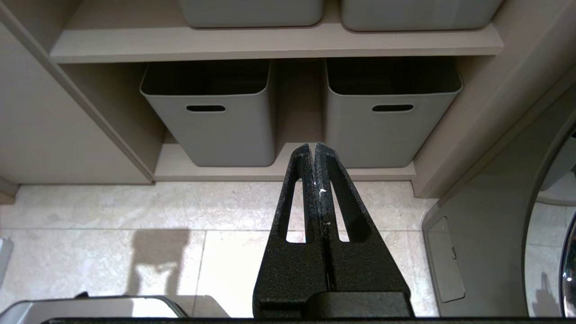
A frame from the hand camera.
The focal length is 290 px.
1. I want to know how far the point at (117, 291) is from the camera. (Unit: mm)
I'd say 694 mm.
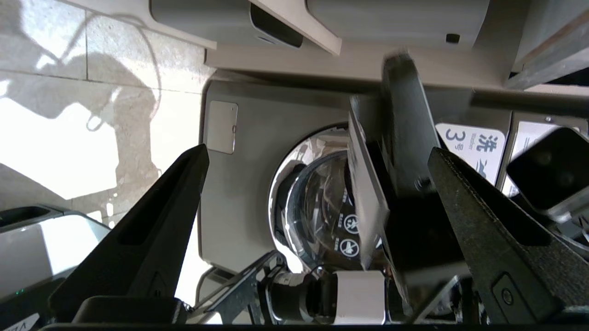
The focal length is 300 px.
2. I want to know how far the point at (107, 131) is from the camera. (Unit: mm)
I'd say 754 mm.
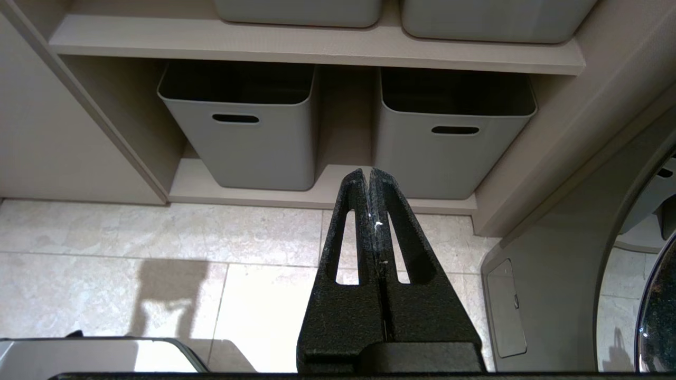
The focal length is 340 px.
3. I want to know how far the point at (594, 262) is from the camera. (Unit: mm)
I'd say 410 mm.
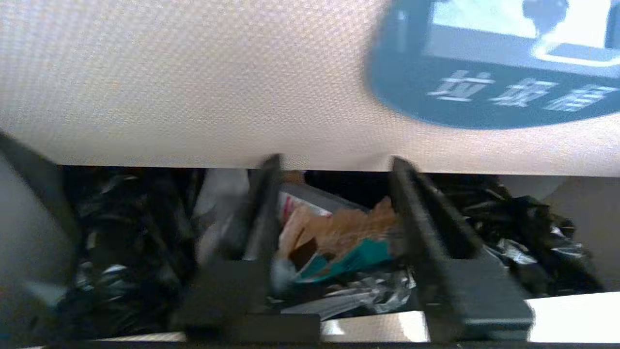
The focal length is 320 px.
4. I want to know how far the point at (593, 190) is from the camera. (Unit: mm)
I'd say 235 mm.
